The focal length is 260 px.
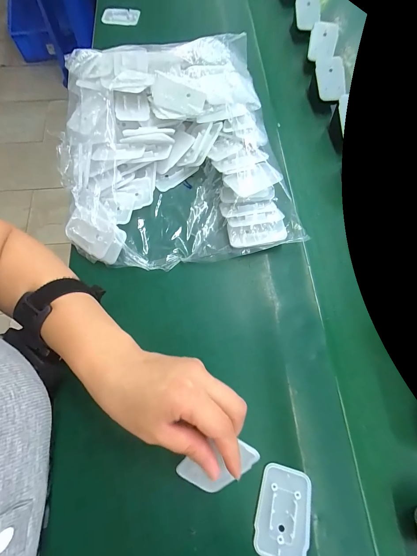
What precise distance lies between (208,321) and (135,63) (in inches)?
13.01

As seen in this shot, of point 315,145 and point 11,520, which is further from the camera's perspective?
point 315,145

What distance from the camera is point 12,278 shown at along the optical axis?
24.6cm

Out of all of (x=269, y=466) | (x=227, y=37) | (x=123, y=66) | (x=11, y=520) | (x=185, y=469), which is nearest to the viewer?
(x=11, y=520)

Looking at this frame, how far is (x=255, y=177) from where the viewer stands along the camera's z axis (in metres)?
0.322

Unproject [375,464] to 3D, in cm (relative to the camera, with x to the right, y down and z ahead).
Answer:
(16.4, 18.3, 25.9)

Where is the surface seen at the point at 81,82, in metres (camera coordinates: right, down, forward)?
(-0.171, -0.262, 0.355)

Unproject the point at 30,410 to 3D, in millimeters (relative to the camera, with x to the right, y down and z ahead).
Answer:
(-119, 89, 176)

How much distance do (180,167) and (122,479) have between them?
366 millimetres

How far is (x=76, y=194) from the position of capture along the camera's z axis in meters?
0.317

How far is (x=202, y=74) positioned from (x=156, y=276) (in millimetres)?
262

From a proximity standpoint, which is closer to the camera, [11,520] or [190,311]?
[11,520]

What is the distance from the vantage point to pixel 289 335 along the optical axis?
0.979 ft

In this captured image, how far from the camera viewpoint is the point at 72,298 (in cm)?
24.5

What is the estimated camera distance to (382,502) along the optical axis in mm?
247

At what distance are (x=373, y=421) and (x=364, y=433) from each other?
0.016 m

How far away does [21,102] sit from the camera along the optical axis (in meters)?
1.253

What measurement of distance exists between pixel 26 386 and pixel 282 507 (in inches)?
9.49

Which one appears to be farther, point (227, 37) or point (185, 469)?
point (227, 37)

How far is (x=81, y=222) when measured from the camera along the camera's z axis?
322mm

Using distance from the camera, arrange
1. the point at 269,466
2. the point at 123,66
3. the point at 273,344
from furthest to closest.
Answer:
1. the point at 123,66
2. the point at 273,344
3. the point at 269,466

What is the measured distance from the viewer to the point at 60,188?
116.6 centimetres

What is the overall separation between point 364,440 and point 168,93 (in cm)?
45.4
